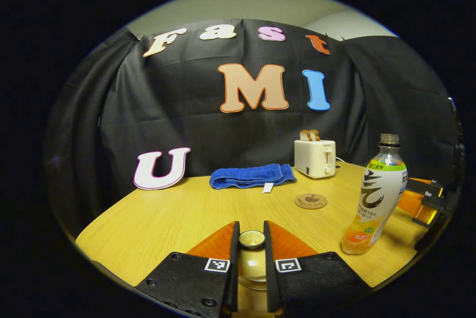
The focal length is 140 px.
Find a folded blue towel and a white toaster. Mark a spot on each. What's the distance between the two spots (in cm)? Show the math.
Folded blue towel: at (253, 175), depth ≈ 58.0 cm
White toaster: at (315, 157), depth ≈ 53.4 cm
Offset in the image plane ≈ 26.4 cm
Depth offset = 58.0 − 53.4 = 4.6 cm
Straight-line distance = √(offset in the image plane² + depth offset²) = √(26.4² + 4.6²) = 26.8 cm
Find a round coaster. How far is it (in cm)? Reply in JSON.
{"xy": [310, 201], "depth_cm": 36.4}
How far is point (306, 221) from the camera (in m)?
0.27
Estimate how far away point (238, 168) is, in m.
0.79
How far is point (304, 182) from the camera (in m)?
0.53
